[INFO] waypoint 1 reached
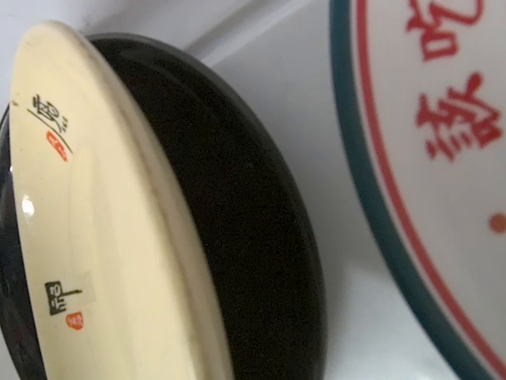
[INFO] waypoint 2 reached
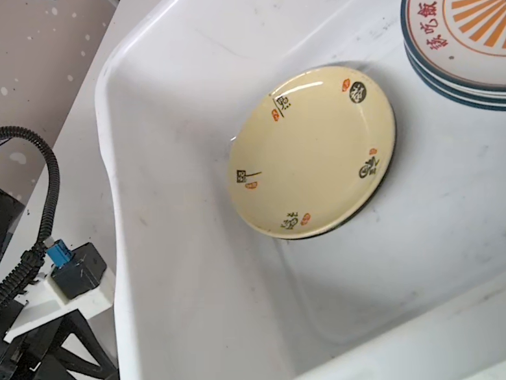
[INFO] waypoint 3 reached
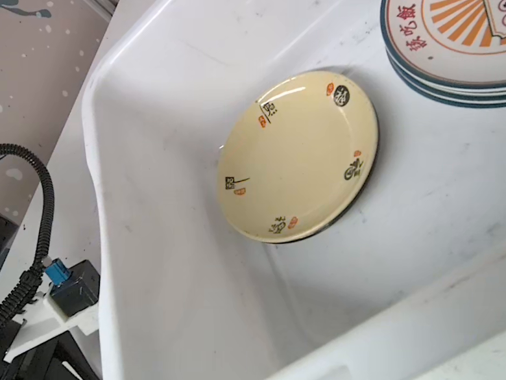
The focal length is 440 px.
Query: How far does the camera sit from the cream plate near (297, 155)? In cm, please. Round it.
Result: 39
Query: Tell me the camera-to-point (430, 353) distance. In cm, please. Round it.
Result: 15
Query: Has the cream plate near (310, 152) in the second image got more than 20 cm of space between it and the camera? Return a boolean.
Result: true
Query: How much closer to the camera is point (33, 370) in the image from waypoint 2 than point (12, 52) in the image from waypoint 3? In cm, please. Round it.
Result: 36
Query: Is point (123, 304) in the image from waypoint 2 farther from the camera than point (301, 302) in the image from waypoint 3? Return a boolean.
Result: false
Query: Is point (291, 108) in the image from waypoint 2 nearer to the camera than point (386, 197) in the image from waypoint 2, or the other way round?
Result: point (386, 197) in the image from waypoint 2
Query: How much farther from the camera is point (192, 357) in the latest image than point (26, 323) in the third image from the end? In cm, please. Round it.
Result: 9
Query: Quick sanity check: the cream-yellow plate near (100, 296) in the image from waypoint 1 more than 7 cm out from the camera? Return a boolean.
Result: true
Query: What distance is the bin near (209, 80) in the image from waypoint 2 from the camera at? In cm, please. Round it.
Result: 41
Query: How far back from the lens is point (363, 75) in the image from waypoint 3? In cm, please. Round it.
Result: 39
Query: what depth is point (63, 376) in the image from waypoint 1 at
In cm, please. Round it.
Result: 17
